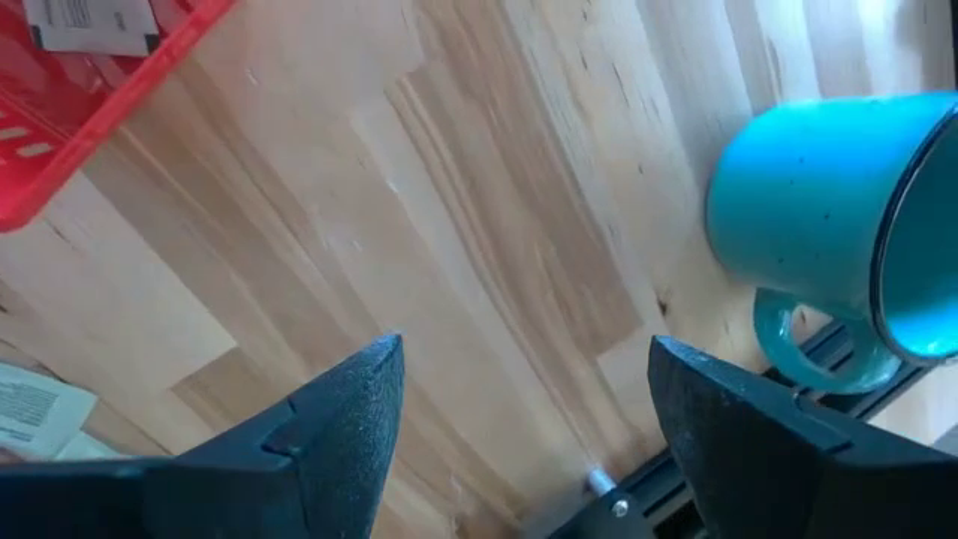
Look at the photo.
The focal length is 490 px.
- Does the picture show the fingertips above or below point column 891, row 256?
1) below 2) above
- 1) below
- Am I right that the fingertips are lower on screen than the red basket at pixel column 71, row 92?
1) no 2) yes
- 2) yes
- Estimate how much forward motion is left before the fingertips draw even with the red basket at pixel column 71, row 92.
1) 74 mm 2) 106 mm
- 1) 74 mm
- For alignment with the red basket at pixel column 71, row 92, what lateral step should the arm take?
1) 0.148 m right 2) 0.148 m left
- 2) 0.148 m left
